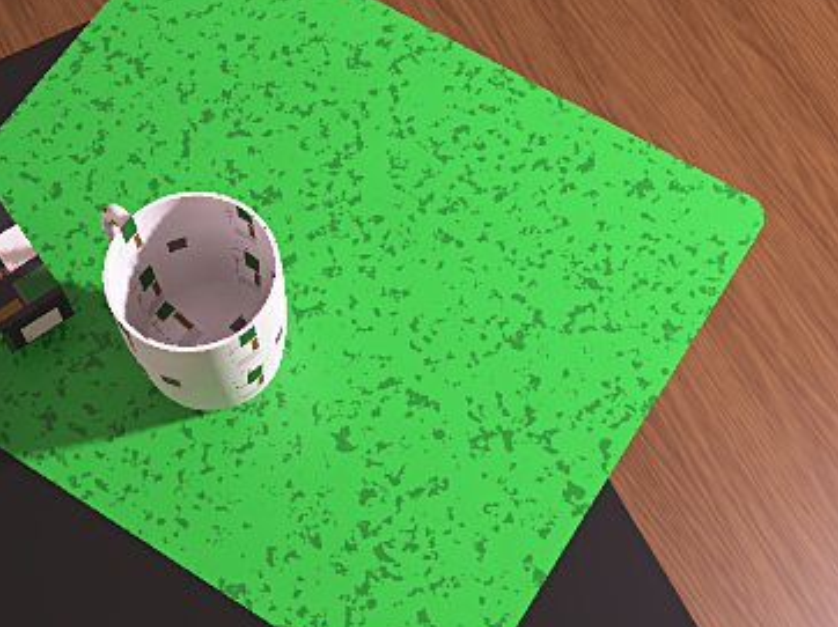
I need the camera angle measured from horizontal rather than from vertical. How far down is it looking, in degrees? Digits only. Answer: 66
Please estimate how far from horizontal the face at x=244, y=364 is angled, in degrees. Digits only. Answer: 88
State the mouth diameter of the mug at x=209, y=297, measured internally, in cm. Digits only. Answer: 8.9
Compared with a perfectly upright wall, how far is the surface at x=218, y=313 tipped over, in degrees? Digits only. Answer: 90
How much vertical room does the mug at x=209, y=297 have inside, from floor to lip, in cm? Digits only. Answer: 9.7
